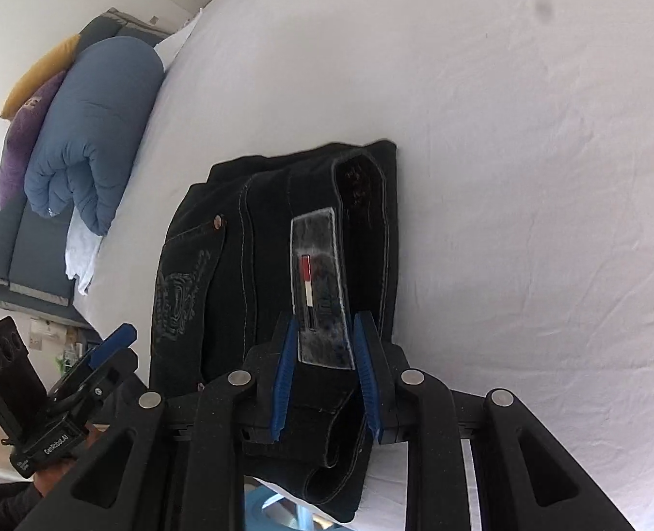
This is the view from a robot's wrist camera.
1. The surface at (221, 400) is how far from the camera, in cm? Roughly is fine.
Approximately 7 cm
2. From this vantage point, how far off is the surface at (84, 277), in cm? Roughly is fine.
Approximately 92 cm
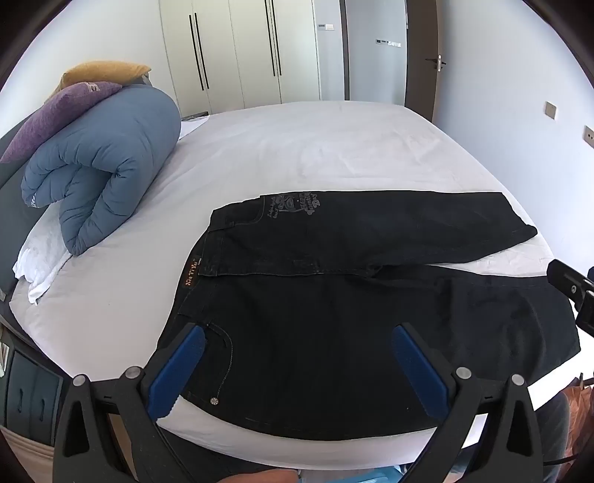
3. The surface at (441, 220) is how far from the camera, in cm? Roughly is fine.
Approximately 37 cm
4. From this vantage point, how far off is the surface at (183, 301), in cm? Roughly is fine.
Approximately 31 cm
